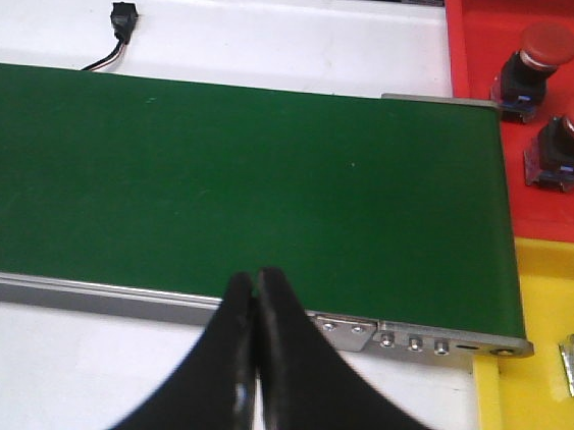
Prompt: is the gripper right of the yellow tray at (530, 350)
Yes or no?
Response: No

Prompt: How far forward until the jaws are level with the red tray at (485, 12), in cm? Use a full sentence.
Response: The red tray at (485, 12) lies ahead of the gripper tips, along the gripper axis, by 37.5 centimeters.

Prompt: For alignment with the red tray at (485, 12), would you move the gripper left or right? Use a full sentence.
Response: With the gripper as reference, the red tray at (485, 12) sits to the right.

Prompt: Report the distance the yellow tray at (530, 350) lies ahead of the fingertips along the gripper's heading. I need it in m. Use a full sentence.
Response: In the pointing direction, the distance still to close between the jaws and the yellow tray at (530, 350) is 0.110 meters.

